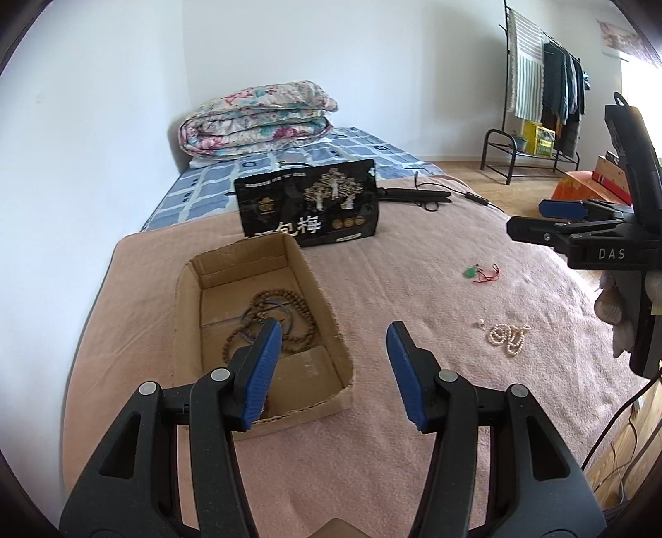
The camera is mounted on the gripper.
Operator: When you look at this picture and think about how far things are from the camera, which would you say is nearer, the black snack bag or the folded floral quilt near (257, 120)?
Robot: Weighing the black snack bag against the folded floral quilt for camera distance, the nearer is the black snack bag.
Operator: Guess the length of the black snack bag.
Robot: From one end to the other, the black snack bag is roughly 23.8 cm.
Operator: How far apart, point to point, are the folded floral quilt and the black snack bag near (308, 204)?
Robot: Measured in 3D, the distance from the folded floral quilt to the black snack bag is 84.1 cm.
